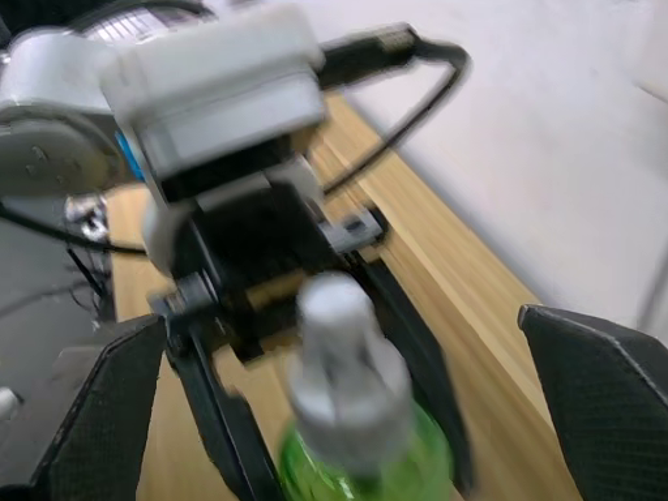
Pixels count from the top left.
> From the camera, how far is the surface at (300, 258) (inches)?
Around 5.7 in
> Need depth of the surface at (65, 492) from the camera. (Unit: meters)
Around 0.057 m
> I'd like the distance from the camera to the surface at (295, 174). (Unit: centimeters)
Around 16.8 cm
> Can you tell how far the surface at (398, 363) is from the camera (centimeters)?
Around 10.8 cm
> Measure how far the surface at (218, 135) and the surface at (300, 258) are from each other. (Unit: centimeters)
Around 4.9 cm
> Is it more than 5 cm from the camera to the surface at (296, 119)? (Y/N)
Y
